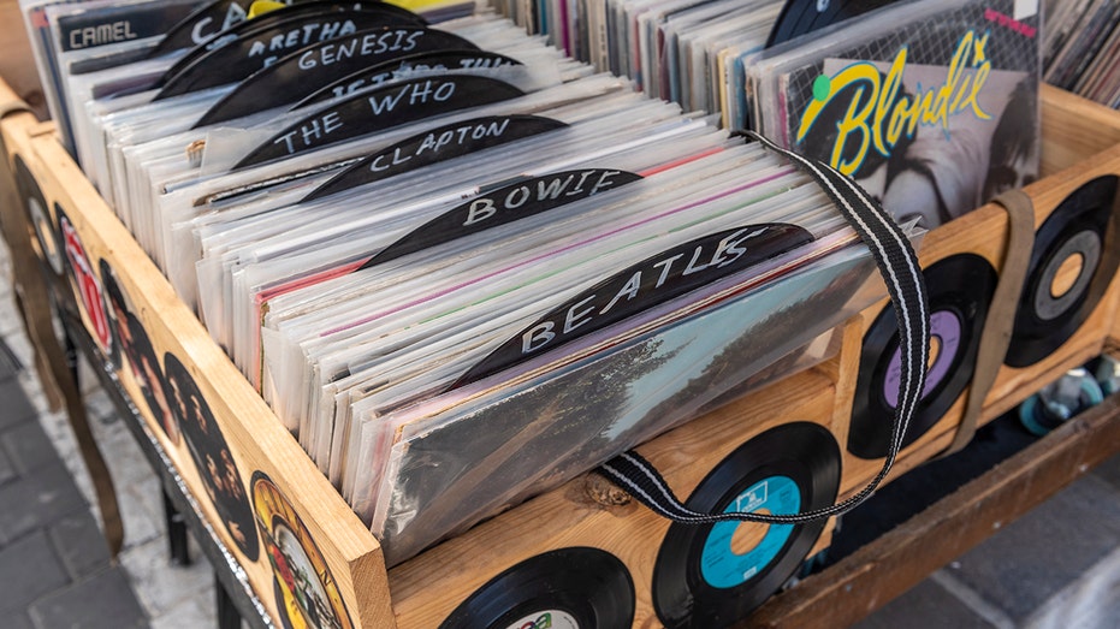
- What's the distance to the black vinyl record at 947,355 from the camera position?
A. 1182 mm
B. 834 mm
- A. 1182 mm
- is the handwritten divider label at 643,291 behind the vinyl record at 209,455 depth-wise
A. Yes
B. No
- B. No
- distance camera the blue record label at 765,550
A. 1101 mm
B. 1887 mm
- A. 1101 mm
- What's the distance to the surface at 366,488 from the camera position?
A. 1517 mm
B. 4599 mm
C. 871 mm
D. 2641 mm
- C. 871 mm
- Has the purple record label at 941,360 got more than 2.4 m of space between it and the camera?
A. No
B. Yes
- A. No
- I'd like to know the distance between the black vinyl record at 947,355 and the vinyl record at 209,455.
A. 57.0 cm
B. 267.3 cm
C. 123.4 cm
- A. 57.0 cm
